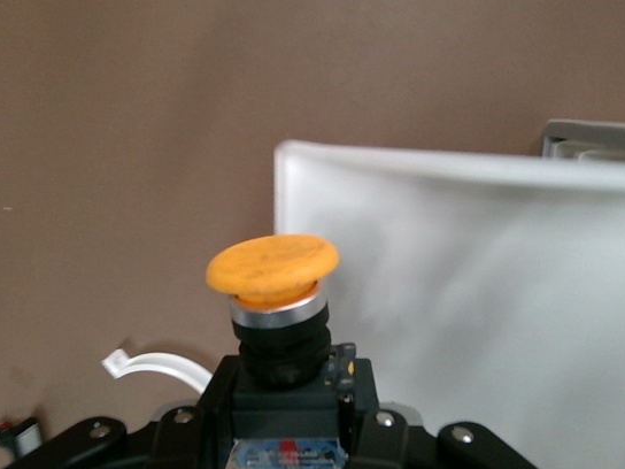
What's the z-distance of the surface at (x=498, y=432) from the camera (centimeters)?
Answer:
21.9
Point to a button, then give the depth in centimeters.
Answer:
(x=277, y=302), 13.3 cm
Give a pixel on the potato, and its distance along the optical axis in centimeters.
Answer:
not found
At which pixel can you see the curved strip, and how far away, in centimeters?
Answer:
(x=154, y=364), 50.2 cm
